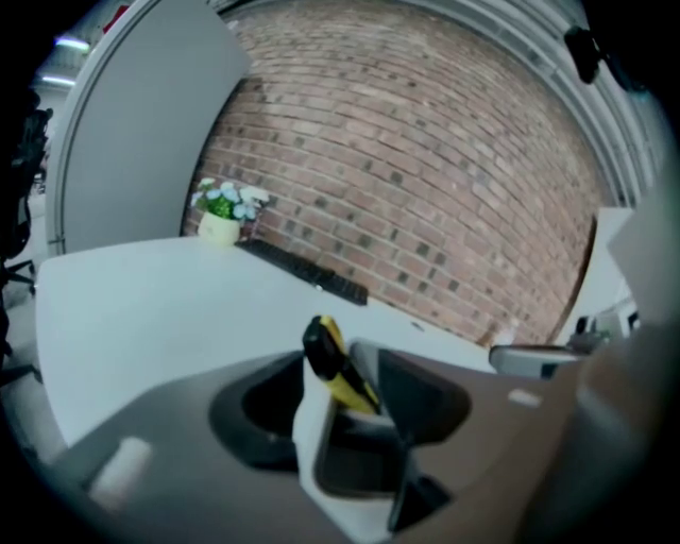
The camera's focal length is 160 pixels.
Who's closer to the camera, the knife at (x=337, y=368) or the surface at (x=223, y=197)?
knife at (x=337, y=368)
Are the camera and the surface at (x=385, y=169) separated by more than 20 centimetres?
yes
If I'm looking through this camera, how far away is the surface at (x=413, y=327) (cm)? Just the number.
44.6
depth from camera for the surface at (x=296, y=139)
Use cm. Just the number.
44.9
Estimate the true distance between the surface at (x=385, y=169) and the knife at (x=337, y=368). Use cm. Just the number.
54.5
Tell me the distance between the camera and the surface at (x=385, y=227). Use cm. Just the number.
49.2
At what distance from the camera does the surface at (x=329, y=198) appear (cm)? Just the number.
48.8
